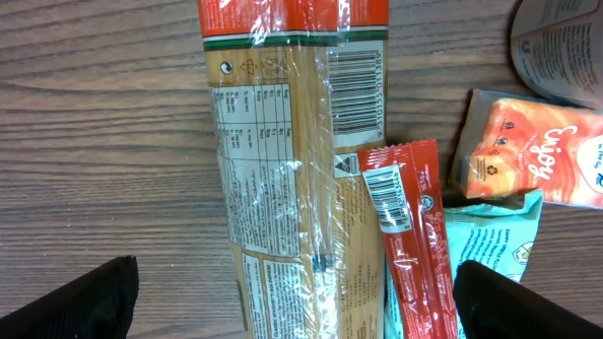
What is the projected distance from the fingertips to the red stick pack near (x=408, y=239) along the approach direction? about 5.2 centimetres
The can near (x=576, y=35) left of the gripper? no
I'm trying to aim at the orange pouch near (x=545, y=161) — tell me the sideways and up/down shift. 11.6 centimetres to the right, then 0.4 centimetres up
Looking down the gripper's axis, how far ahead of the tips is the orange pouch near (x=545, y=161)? about 6.8 centimetres
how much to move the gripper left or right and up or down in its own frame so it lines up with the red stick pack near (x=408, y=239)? 5.1 centimetres to the right, then 2.8 centimetres down
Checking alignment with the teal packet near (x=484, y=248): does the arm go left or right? right
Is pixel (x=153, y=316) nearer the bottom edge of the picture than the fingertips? yes
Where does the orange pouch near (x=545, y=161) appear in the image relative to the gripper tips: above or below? above
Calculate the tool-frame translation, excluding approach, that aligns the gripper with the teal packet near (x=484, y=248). 9.1 centimetres to the right, then 3.6 centimetres down
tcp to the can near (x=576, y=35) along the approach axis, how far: about 5.5 centimetres
